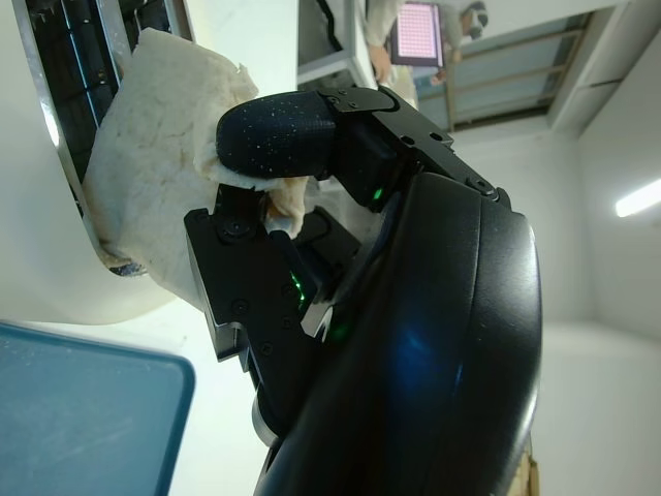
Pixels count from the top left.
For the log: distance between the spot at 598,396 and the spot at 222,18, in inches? 158
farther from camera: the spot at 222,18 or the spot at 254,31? spot at 254,31
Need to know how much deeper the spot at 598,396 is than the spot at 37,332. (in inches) 101
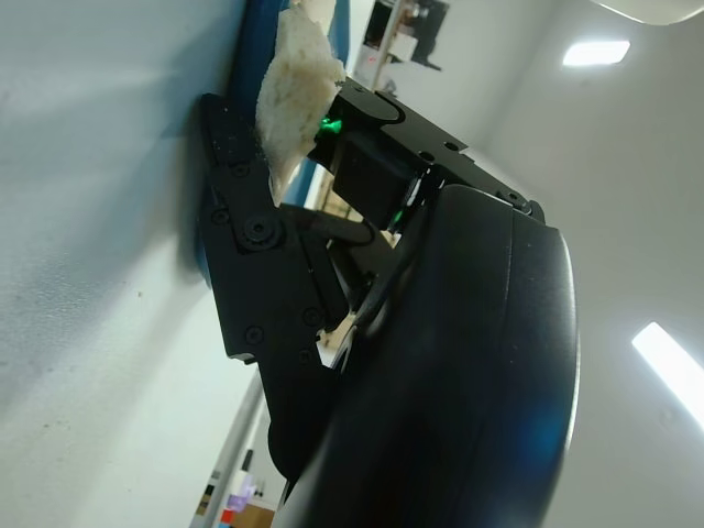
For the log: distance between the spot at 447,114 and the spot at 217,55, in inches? 171
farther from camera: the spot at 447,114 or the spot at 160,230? spot at 447,114
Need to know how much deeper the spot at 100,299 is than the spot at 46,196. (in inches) 1
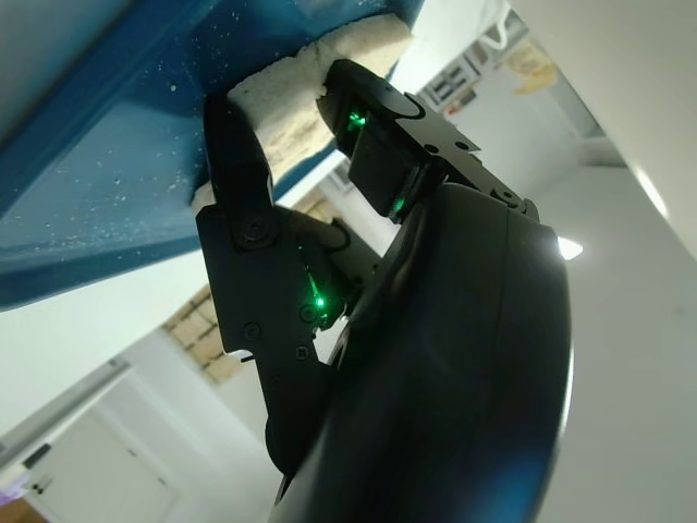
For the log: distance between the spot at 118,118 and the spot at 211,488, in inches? 170
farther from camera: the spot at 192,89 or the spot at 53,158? spot at 192,89
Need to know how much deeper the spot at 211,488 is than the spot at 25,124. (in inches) 131
